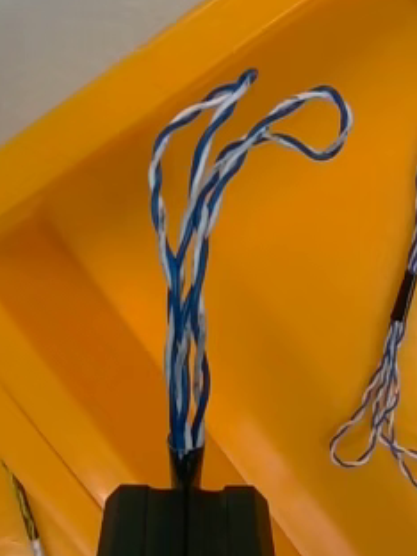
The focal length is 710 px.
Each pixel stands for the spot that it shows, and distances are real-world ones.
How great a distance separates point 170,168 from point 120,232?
3.1 cm

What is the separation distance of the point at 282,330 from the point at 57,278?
0.289ft

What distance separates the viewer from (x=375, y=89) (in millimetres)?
247

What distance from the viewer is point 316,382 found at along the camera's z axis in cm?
28.5

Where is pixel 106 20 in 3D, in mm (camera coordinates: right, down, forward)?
(-37, -93, 244)

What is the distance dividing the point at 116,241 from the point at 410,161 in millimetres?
113

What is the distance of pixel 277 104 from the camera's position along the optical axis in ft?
0.818

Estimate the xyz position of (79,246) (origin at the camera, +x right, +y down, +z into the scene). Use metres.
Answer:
(-0.049, -0.012, 0.270)

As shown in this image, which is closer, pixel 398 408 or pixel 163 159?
pixel 163 159

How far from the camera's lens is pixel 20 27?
245 mm

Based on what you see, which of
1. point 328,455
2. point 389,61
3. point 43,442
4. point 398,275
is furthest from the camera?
point 328,455

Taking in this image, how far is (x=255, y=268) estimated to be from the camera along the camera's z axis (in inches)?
10.67

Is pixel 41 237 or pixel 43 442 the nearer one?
pixel 43 442

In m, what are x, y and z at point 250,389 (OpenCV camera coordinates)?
(0.016, 0.043, 0.287)

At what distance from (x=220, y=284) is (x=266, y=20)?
0.386ft

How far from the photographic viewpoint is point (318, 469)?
29.7cm

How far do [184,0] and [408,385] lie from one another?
6.69 inches

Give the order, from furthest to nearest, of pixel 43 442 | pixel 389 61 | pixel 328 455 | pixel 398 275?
pixel 328 455 > pixel 398 275 > pixel 389 61 > pixel 43 442

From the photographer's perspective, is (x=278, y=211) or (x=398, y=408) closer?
(x=278, y=211)

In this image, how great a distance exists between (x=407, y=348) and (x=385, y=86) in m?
0.101

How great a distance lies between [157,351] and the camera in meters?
0.284

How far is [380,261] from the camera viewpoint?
0.879 feet

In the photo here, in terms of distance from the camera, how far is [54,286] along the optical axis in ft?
0.811
